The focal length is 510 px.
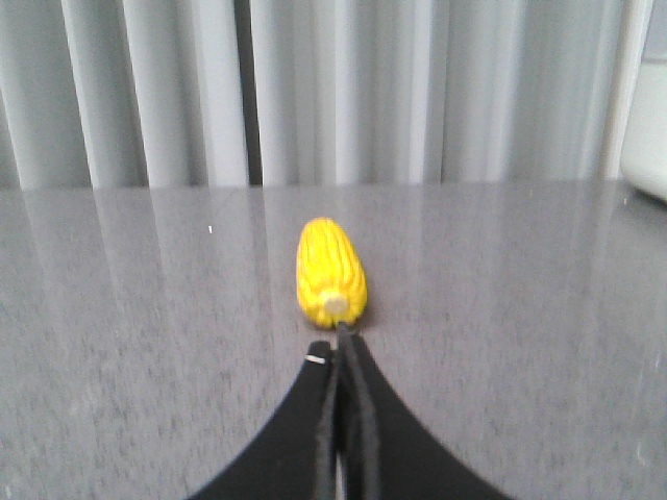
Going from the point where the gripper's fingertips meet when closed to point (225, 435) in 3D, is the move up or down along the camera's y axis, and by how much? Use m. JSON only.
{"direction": "down", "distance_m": 0.072}

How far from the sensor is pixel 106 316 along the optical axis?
398 mm

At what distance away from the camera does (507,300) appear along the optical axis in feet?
1.34

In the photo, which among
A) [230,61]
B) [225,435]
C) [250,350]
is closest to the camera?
[225,435]

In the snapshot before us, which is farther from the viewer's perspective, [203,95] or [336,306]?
[203,95]

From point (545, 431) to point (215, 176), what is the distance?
2.035 ft

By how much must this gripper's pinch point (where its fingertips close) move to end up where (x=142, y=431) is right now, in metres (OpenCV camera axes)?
(-0.103, 0.072, 0.160)

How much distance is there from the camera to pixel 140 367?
1.095 feet

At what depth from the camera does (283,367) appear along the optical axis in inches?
12.97

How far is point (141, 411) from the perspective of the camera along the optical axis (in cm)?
29.1

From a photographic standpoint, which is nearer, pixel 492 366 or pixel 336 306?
pixel 492 366

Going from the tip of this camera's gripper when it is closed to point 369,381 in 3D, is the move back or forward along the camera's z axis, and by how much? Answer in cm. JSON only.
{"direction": "back", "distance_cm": 2.5}

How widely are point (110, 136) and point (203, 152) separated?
13.5cm

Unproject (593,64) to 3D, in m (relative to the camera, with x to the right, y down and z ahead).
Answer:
(0.368, -0.243, 0.724)

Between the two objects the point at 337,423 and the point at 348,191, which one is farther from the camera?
the point at 348,191

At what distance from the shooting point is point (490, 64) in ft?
2.40

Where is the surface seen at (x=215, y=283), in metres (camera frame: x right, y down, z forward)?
(-0.101, 0.040, 0.452)

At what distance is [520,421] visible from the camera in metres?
0.28

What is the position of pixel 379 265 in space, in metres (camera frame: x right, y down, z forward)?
(0.047, 0.026, 0.485)

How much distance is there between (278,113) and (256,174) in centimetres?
10.2

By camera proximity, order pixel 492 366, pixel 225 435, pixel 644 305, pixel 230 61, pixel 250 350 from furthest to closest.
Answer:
1. pixel 230 61
2. pixel 644 305
3. pixel 250 350
4. pixel 492 366
5. pixel 225 435

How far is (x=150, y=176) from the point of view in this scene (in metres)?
0.79

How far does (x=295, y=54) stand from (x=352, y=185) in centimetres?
20.5

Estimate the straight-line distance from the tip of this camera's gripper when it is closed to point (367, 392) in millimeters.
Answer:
29

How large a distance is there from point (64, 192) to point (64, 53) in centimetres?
20.0

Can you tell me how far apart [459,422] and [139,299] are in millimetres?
275

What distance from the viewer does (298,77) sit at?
742 millimetres
